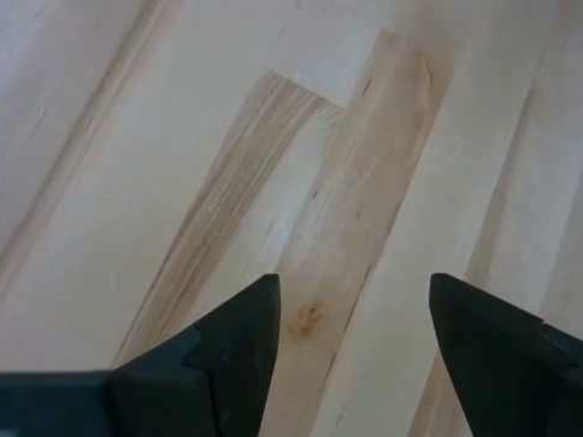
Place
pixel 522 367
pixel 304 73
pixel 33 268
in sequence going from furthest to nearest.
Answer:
1. pixel 304 73
2. pixel 33 268
3. pixel 522 367

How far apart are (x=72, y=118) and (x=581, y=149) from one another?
0.831ft

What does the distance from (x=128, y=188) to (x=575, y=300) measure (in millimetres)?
226

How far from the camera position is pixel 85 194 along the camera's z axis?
0.549ft

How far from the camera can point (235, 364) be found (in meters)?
0.068

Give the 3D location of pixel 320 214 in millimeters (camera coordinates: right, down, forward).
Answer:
(13, -2, 180)

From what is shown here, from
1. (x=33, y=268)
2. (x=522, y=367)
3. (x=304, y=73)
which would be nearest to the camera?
(x=522, y=367)

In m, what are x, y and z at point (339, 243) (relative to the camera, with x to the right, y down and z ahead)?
(0.022, 0.011, 0.180)

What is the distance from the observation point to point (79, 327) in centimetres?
16.2

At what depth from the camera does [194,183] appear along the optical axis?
17.4 centimetres

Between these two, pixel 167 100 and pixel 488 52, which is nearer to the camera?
pixel 167 100

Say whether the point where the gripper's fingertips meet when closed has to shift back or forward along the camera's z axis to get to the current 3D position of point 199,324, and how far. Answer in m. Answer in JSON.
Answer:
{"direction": "back", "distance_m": 0.032}

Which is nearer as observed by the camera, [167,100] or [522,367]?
[522,367]

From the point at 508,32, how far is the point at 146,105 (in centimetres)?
19.1

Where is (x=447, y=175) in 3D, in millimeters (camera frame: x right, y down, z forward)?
(78, -22, 191)

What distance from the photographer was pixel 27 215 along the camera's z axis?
0.537ft

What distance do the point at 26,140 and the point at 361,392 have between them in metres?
0.177

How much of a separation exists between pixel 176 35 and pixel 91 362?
5.63 inches

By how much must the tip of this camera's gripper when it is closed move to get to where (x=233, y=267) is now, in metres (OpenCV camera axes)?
(-0.043, 0.001, 0.064)

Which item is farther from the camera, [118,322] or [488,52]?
[488,52]

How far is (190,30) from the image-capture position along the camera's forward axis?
7.11 inches

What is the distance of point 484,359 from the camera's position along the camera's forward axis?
0.074 metres

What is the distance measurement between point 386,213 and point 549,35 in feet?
0.470

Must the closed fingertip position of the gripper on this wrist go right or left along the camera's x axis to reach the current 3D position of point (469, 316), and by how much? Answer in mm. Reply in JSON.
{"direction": "right", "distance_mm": 19}

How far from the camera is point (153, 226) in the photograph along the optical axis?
170 millimetres

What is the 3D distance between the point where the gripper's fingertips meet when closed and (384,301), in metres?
0.078

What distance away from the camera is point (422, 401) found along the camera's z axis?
178 mm
